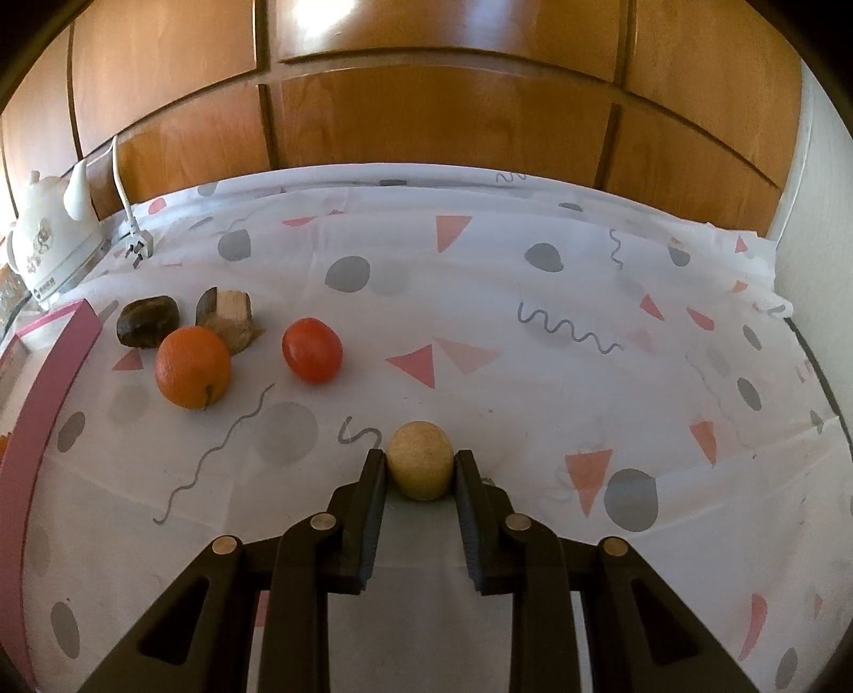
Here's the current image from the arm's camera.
Which side of the small yellow-brown round fruit at 419,453 would I tap, left or right as seen in the image, to move it closer to the orange at 193,362? -> right
Someone meant to say 'the right one' of the small yellow-brown round fruit at 419,453 and the orange at 193,362, as the camera sees them, but said 'the left one' by mistake. Which did they intend, the small yellow-brown round fruit at 419,453 or the orange at 193,362? -> the small yellow-brown round fruit
